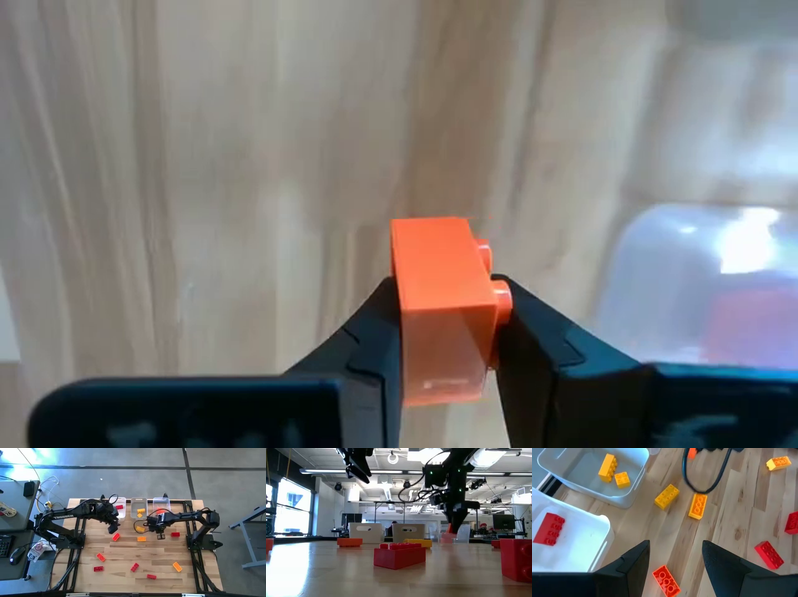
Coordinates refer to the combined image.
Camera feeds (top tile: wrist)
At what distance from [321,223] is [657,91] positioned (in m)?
0.14

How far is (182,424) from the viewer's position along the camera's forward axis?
0.04 metres

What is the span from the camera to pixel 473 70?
0.471 feet

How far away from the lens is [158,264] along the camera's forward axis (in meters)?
0.14

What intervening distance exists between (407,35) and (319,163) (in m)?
0.05

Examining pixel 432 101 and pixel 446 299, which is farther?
pixel 432 101

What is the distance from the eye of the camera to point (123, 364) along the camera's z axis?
5.96 inches

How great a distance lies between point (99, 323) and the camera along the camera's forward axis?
0.14 metres

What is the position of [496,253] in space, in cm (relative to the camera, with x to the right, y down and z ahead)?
(3.7, 1.2, 16.7)

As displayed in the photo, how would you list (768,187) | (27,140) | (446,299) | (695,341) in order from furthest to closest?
(695,341) > (768,187) > (27,140) > (446,299)

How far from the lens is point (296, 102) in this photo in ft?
0.45

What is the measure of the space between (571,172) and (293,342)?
5.18 inches

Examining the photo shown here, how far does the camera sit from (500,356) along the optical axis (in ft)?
0.28

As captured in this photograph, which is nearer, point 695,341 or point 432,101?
point 432,101

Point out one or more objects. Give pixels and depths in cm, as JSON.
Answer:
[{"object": "small orange block", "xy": [439, 280], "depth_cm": 8.7}]

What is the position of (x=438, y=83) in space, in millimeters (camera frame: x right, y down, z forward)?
(11, -50, 143)

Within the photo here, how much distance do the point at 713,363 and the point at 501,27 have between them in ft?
0.67

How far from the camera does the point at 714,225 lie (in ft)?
0.61
